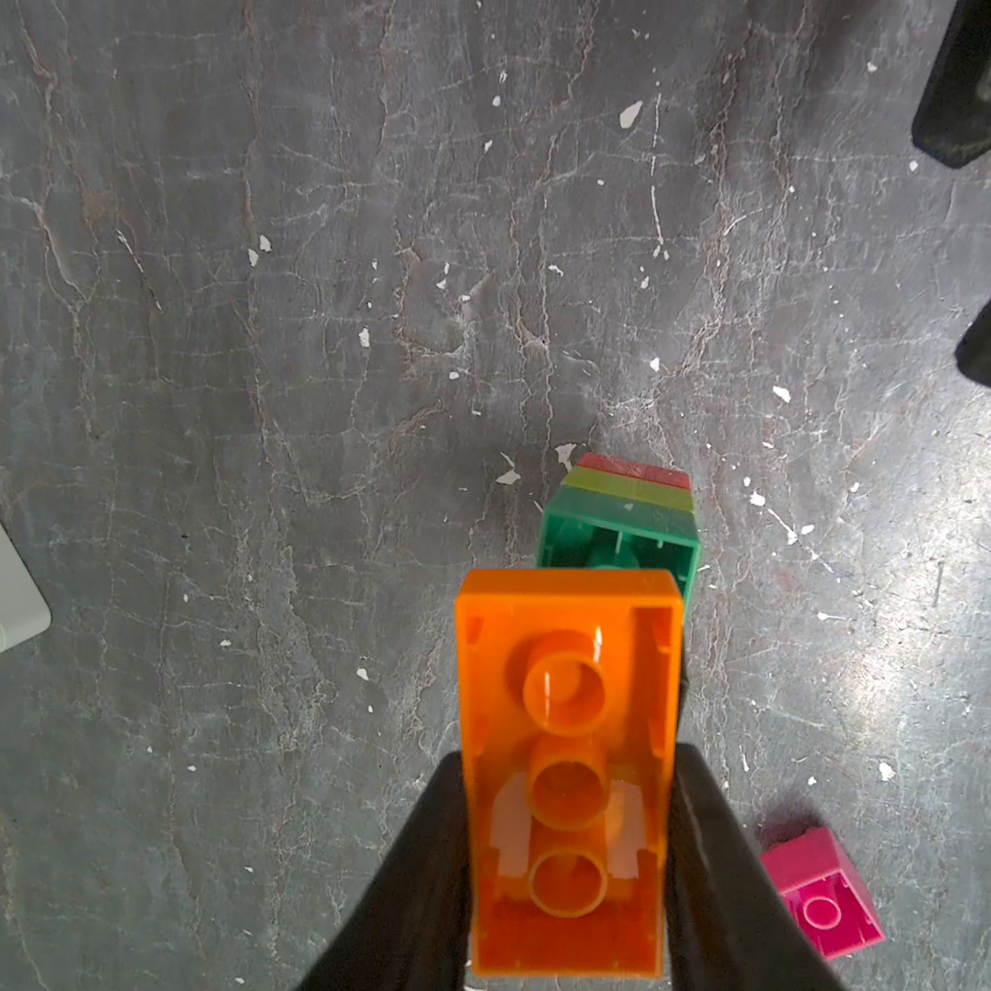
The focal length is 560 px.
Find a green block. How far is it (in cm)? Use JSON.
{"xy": [600, 531], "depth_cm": 11.5}
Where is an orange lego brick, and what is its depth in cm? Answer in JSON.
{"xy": [567, 637], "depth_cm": 7.9}
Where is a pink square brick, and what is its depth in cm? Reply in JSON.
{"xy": [810, 869], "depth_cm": 20.7}
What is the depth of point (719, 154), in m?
0.18
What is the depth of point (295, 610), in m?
0.25
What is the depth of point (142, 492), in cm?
25.0
